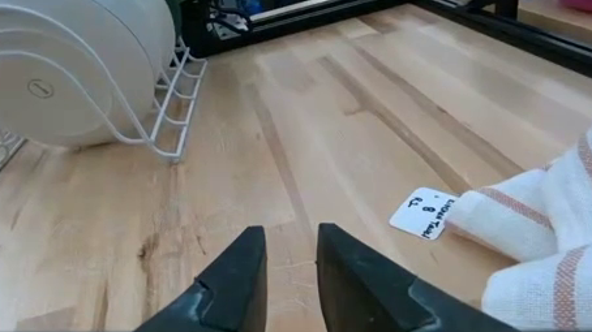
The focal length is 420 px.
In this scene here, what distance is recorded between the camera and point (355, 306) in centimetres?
8.0

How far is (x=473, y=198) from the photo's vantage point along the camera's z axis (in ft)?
0.916

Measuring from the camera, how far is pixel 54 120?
437 millimetres

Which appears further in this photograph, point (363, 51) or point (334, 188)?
point (363, 51)

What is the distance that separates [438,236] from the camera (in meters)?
0.293

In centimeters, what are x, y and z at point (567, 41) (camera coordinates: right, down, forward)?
(27.9, -12.9, 47.0)

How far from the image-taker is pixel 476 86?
45.7 centimetres

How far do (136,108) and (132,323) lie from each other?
0.832ft

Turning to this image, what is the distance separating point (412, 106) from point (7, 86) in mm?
411

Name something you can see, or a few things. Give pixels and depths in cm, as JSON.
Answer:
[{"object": "white plates", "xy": [50, 52], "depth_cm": 37.7}]

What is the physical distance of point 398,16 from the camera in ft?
2.250

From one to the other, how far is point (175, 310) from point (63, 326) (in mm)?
263

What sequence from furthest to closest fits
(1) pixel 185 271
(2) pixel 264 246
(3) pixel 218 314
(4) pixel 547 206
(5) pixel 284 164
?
1. (5) pixel 284 164
2. (1) pixel 185 271
3. (4) pixel 547 206
4. (2) pixel 264 246
5. (3) pixel 218 314

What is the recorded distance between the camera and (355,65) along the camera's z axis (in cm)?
55.3

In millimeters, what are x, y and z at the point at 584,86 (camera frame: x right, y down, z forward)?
(266, -74, 424)

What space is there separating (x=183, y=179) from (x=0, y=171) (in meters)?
0.254

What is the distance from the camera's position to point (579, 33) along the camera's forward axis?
1.811 ft

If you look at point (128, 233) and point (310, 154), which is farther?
point (310, 154)
